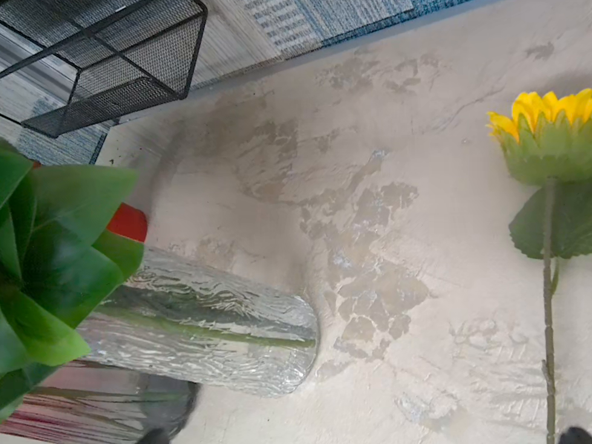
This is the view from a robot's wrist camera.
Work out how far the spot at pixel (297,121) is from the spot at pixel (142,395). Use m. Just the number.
0.304
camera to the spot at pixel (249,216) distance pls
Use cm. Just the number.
47.4
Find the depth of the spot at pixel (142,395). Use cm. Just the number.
38.6
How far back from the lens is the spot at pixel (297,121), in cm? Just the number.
48.5
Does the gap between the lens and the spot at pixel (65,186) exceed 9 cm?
Yes.
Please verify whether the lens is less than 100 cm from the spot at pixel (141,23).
Yes.
